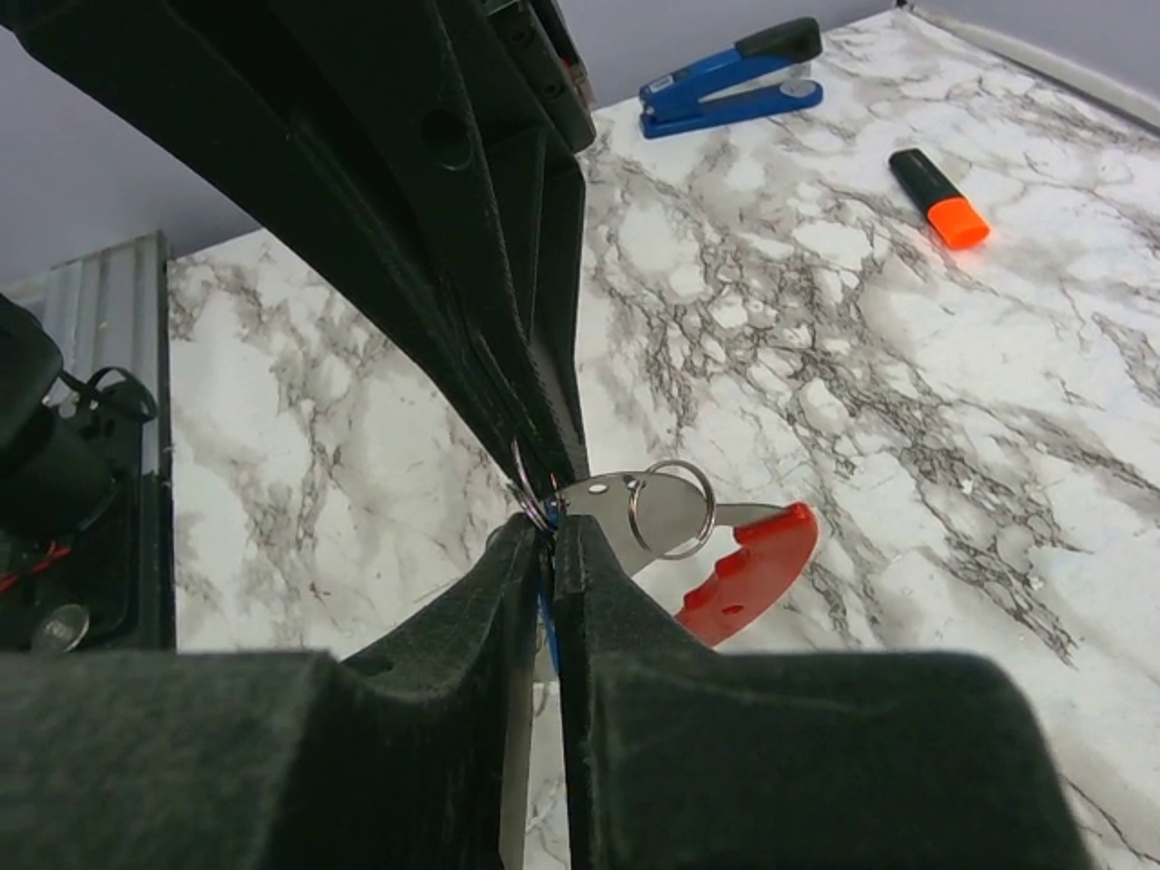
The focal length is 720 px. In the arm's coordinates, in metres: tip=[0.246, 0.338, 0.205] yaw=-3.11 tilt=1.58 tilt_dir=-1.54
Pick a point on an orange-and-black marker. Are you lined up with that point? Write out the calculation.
Orange-and-black marker: pixel (956, 222)
Where the gripper would land if lowered straight down: (626, 776)
Offset right in the picture ~ 0.230 m
Offset up in the picture ~ 0.311 m
Picture right, in the arm's axes = (cos(yaw), sin(yaw)) = (cos(-3.11), sin(-3.11)) = (-1.000, -0.032)
Picture up, in the arm's axes = (-sin(yaw), cos(yaw)) = (0.032, -1.000)
Move = offset right * picture right + offset up * picture up = 0.230 * (-1.000, -0.032) + 0.311 * (0.032, -1.000) = (-0.220, -0.318) m
Target = tip + move = (0.246, 0.338) + (-0.220, -0.318) = (0.026, 0.020) m
Length of the move = sqrt((-0.220)**2 + (-0.318)**2) = 0.387 m
Lined up (within 0.02 m)? 0.387 >= 0.02, so no
